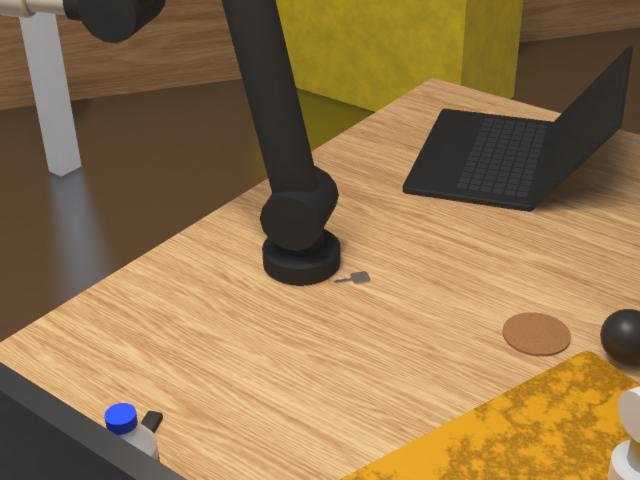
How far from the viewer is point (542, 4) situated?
364.0 centimetres

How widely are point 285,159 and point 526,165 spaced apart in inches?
19.95

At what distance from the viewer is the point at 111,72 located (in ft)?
10.86

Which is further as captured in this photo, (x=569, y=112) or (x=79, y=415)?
(x=569, y=112)

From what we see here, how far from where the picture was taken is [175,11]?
3261 millimetres

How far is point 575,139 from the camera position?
1498 millimetres

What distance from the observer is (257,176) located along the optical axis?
285.0cm

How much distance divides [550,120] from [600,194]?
0.879ft

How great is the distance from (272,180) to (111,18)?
29.4 cm

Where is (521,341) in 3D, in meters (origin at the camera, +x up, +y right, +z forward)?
(-0.128, 0.254, 1.211)

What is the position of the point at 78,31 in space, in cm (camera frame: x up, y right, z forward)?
(69.6, -80.6, 320.5)

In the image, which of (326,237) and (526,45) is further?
(526,45)

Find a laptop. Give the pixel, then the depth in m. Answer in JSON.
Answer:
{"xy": [518, 148], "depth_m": 1.629}

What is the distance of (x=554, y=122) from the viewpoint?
1705mm

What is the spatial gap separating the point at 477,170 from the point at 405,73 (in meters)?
1.54

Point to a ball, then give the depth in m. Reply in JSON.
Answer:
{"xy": [622, 336], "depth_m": 1.138}

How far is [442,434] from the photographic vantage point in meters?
1.08

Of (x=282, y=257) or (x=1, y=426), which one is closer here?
(x=1, y=426)

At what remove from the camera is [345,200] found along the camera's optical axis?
4.979ft
